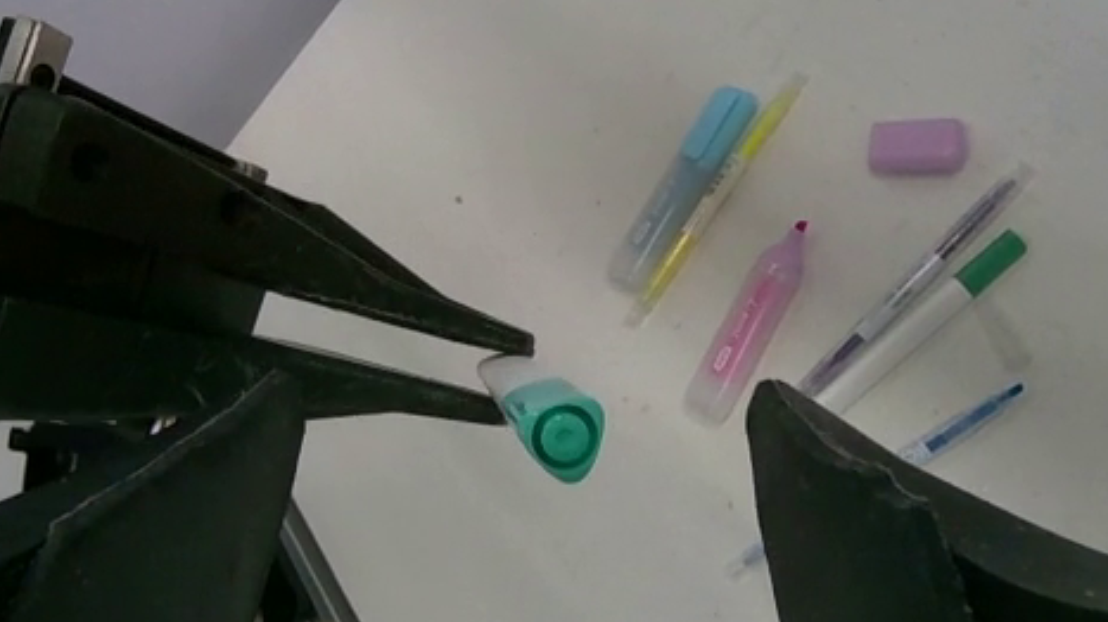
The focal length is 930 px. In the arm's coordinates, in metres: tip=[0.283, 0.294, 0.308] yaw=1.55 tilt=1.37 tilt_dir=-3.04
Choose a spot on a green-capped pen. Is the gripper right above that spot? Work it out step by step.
Green-capped pen: pixel (943, 302)
Spot straight below the gripper: (523, 400)
Offset right in the image ≈ 0.026 m
Offset up in the image ≈ 0.123 m
Image right, in the arm's axes = (cos(yaw), sin(yaw)) = (cos(1.55), sin(1.55)) = (0.021, 1.000)
Image up, in the arm's axes = (-sin(yaw), cos(yaw)) = (-1.000, 0.021)
Move = offset right × image right + offset up × image up = 0.026 × (0.021, 1.000) + 0.123 × (-1.000, 0.021) = (-0.122, 0.029) m
Goal = tip + move = (0.283, 0.294) + (-0.122, 0.029) = (0.161, 0.323) m
Length of the move = √((-0.122)² + 0.029²) = 0.125 m
Lined up (within 0.02 m)? 0.125 ≥ 0.02, so no
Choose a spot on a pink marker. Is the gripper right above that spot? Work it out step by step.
Pink marker: pixel (753, 326)
Spot straight below the gripper: (523, 400)
Offset right in the image ≈ -0.058 m, after correcting for the viewing angle (in raw pixels, the point is right of the landing spot)
Offset up in the image ≈ 0.128 m
Image right, in the arm's axes = (cos(yaw), sin(yaw)) = (cos(1.55), sin(1.55)) = (0.021, 1.000)
Image up, in the arm's axes = (-sin(yaw), cos(yaw)) = (-1.000, 0.021)
Move = offset right × image right + offset up × image up = -0.058 × (0.021, 1.000) + 0.128 × (-1.000, 0.021) = (-0.129, -0.055) m
Goal = tip + move = (0.283, 0.294) + (-0.129, -0.055) = (0.154, 0.239) m
Length of the move = √((-0.129)² + (-0.055)²) = 0.140 m
Lined up (within 0.02 m)? 0.140 ≥ 0.02, so no
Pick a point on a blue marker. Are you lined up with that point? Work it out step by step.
Blue marker: pixel (684, 172)
Spot straight below the gripper: (523, 400)
Offset right in the image ≈ -0.087 m, after correcting for the viewing angle (in raw pixels, the point is right of the landing spot)
Offset up in the image ≈ 0.222 m
Image right, in the arm's axes = (cos(yaw), sin(yaw)) = (cos(1.55), sin(1.55)) = (0.021, 1.000)
Image up, in the arm's axes = (-sin(yaw), cos(yaw)) = (-1.000, 0.021)
Move = offset right × image right + offset up × image up = -0.087 × (0.021, 1.000) + 0.222 × (-1.000, 0.021) = (-0.224, -0.082) m
Goal = tip + move = (0.283, 0.294) + (-0.224, -0.082) = (0.059, 0.212) m
Length of the move = √((-0.224)² + (-0.082)²) = 0.239 m
Lined up (within 0.02 m)? 0.239 ≥ 0.02, so no
